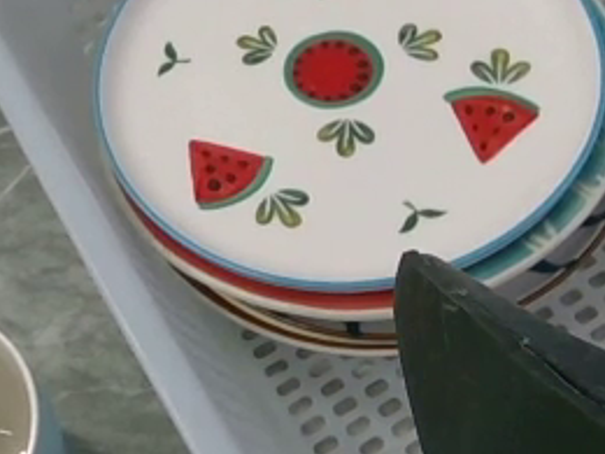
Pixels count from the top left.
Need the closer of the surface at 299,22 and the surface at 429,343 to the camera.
The surface at 429,343
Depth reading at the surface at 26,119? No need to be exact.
33 cm
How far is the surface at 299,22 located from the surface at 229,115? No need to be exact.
6 cm
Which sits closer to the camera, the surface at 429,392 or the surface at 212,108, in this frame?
The surface at 429,392
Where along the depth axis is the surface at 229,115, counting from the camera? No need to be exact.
38 cm
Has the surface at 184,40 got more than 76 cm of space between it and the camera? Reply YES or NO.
NO
